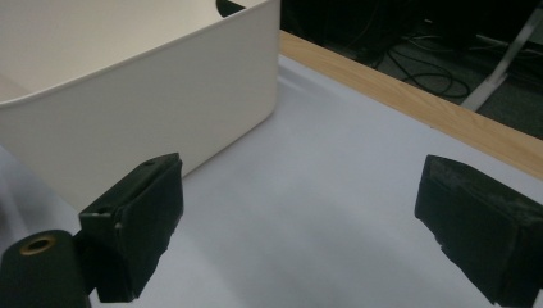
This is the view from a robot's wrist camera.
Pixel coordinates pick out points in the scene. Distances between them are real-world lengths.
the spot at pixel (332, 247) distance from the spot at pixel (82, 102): 217 mm.
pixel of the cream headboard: Not in frame.
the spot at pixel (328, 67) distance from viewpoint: 472 mm.
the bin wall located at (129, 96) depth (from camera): 190 mm.
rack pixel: Not visible.
